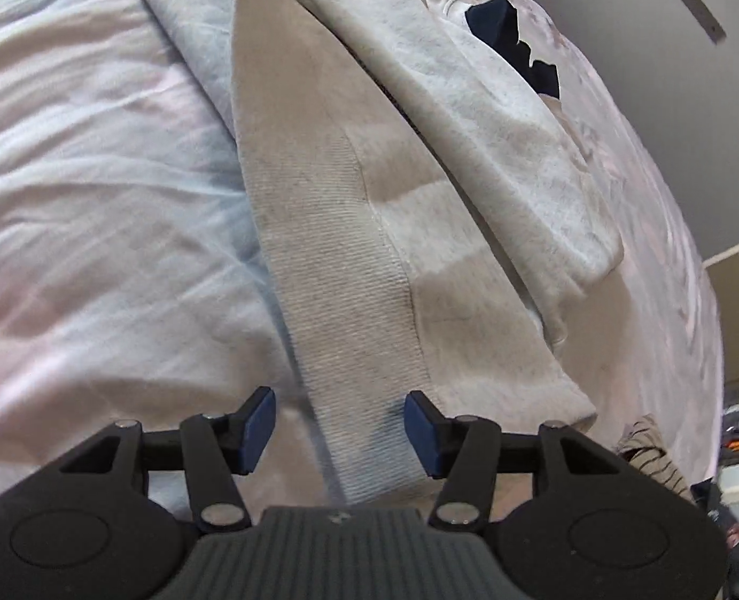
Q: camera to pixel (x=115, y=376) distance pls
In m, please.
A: About 0.13m.
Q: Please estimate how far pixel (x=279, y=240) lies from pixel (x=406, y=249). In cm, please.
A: roughly 5cm
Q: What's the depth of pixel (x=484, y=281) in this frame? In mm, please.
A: That's 181mm.
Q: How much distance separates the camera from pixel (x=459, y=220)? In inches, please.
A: Its depth is about 8in.
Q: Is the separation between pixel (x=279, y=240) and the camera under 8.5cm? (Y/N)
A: N
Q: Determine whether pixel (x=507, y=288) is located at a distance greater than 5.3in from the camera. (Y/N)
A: Y
